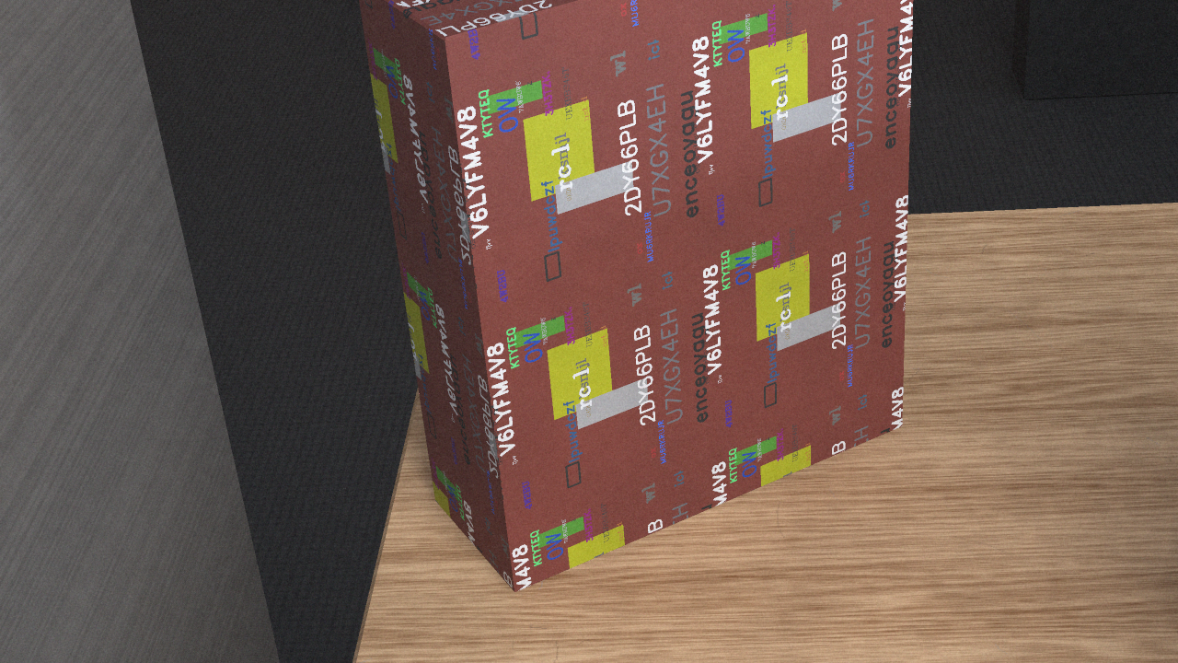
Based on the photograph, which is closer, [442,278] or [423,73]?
[423,73]

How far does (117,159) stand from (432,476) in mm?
235

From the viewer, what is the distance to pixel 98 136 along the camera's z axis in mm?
743

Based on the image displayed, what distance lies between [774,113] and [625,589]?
6.80 inches

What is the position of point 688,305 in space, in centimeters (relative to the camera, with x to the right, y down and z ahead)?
(3.4, -0.9, 58.5)

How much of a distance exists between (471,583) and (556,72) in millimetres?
194

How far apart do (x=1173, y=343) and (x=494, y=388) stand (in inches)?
12.19

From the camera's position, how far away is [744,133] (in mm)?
565

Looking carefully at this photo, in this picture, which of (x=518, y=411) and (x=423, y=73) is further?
(x=518, y=411)

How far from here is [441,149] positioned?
52.4 centimetres

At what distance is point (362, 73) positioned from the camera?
2796mm

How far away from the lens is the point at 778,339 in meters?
0.614

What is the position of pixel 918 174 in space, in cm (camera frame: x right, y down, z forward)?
(45.1, -21.5, 234.3)

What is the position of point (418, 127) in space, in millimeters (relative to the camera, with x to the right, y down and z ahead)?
(-53, -64, 535)

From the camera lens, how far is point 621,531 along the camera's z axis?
2.018 ft

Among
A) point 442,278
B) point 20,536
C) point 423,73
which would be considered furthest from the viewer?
point 20,536

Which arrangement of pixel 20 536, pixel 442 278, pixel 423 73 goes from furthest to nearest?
1. pixel 20 536
2. pixel 442 278
3. pixel 423 73

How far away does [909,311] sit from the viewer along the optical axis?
742mm

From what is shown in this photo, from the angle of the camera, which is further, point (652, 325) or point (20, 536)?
point (20, 536)

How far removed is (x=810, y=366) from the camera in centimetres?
62.8

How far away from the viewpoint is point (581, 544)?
1.994 ft

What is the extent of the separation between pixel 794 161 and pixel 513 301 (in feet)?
0.364

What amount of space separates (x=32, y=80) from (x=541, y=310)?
10.01 inches
